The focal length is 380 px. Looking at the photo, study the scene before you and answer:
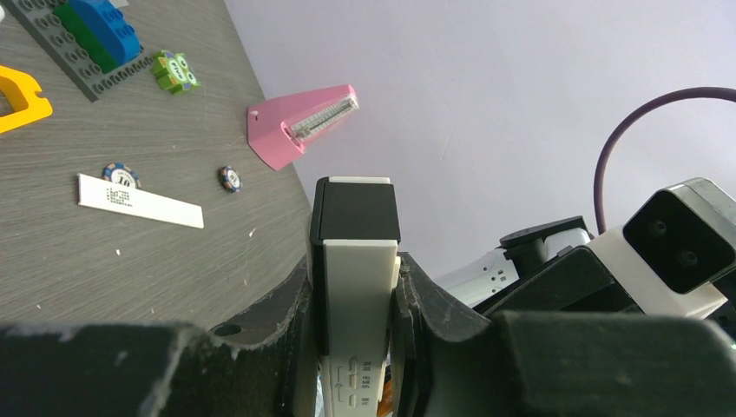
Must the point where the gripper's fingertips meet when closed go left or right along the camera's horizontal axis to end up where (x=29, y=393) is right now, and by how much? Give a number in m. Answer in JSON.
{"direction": "left", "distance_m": 0.024}

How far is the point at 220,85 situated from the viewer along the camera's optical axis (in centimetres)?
64.1

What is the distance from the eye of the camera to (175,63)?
498 mm

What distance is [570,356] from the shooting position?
33 millimetres

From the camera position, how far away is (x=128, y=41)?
0.378 meters

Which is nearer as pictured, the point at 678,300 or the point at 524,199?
the point at 678,300

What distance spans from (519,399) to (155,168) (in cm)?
46.5

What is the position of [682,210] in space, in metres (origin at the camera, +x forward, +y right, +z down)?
(0.169, 0.143, 0.001)

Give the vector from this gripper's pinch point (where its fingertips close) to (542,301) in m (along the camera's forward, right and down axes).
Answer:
(0.037, 0.090, 0.027)

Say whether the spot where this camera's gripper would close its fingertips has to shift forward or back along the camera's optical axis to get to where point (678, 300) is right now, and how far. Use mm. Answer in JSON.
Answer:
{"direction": "forward", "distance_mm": 31}

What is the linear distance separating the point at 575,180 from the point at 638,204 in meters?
0.140

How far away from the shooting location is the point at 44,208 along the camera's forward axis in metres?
0.288

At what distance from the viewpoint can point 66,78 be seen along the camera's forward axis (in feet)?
1.150

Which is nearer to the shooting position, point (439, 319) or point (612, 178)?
point (439, 319)

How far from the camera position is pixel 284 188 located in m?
0.735

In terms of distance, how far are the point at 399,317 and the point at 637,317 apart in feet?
0.209

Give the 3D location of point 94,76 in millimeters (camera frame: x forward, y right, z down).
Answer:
(371, -274, -133)

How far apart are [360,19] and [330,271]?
0.820 meters

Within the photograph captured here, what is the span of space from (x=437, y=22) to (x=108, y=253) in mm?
729

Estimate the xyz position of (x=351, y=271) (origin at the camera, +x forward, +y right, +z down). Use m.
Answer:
(0.098, -0.004, 0.016)

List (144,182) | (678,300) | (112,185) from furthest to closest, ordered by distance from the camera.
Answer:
1. (144,182)
2. (112,185)
3. (678,300)

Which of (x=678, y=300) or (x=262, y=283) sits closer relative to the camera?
(x=678, y=300)

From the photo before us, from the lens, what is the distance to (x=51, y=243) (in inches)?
11.14

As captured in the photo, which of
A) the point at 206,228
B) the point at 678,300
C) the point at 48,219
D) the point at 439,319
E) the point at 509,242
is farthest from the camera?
the point at 509,242

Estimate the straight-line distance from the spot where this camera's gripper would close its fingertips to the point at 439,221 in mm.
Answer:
714

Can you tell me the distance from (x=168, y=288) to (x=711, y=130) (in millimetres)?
989

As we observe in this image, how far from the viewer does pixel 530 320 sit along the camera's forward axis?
0.036 metres
